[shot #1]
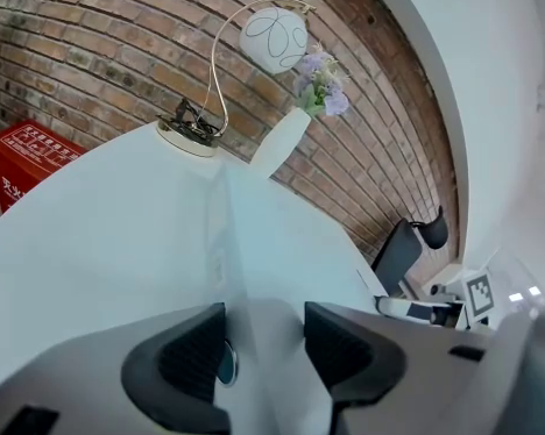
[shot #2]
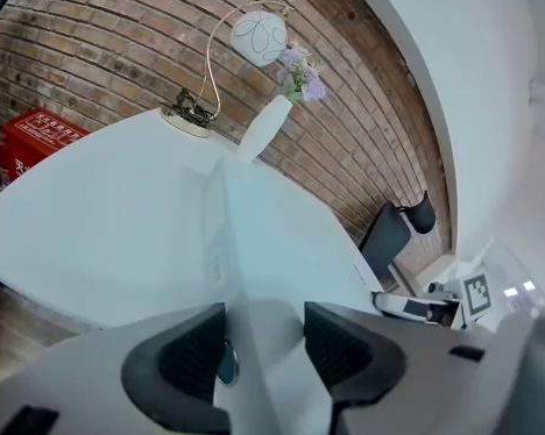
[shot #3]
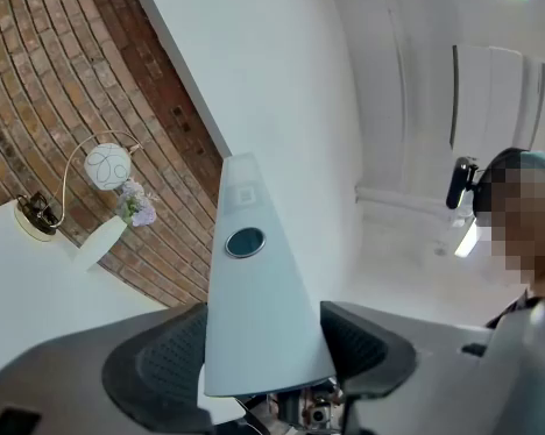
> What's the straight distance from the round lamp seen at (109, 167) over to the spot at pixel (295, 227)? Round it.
106 cm
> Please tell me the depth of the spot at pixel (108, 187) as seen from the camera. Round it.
38 cm
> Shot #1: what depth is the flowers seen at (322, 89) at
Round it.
32 cm
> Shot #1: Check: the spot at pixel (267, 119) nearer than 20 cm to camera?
nope
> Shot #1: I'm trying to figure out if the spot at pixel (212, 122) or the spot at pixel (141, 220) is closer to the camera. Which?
the spot at pixel (141, 220)
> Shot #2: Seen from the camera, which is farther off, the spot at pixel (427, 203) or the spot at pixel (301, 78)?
the spot at pixel (427, 203)
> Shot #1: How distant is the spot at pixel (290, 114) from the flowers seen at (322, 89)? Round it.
9 cm
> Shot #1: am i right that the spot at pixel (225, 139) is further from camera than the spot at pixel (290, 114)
yep
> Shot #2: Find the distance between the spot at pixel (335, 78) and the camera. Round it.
52 cm
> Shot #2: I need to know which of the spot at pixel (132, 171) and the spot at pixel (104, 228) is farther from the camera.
the spot at pixel (132, 171)
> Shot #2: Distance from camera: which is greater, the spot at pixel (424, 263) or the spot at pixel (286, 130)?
the spot at pixel (424, 263)
